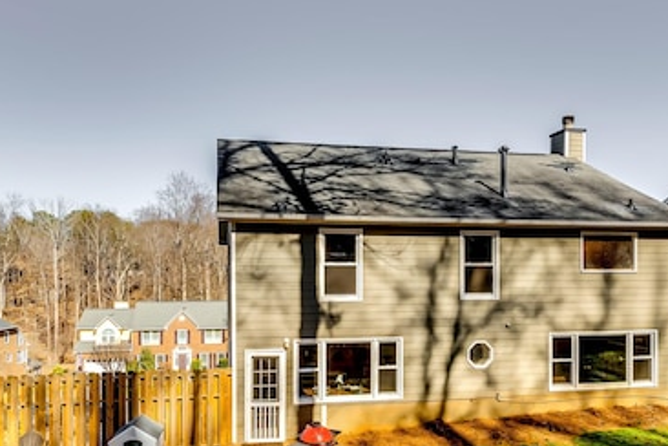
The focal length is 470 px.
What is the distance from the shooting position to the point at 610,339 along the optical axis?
11.5 m

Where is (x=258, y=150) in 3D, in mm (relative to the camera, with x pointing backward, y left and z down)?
(-13478, 2130, -1926)

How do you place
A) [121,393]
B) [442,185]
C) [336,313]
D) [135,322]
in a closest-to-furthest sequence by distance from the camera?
[121,393] → [336,313] → [442,185] → [135,322]

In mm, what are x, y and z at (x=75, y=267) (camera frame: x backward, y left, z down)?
(-50895, 28448, 5089)

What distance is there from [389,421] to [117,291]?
4746 cm

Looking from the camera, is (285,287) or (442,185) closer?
(285,287)

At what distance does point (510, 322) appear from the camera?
10.9 m

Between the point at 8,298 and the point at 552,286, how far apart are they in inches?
2167

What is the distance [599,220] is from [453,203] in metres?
3.40

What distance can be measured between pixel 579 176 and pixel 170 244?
155 ft

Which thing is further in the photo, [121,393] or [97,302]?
[97,302]

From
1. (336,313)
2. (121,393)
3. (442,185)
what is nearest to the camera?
(121,393)

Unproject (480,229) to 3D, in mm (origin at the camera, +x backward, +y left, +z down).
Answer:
(-11123, -3363, 212)

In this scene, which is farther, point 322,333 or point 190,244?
point 190,244

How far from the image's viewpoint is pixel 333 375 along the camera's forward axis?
9.85m

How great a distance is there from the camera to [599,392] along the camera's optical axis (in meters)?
11.2

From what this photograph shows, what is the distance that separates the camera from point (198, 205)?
56211 millimetres

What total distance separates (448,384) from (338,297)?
3.18 m

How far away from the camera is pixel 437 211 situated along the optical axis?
1095 cm

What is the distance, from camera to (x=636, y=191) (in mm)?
13553

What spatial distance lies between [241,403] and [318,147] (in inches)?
311

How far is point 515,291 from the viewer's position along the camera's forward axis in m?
11.1

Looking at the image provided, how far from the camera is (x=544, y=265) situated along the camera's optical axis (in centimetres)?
1135
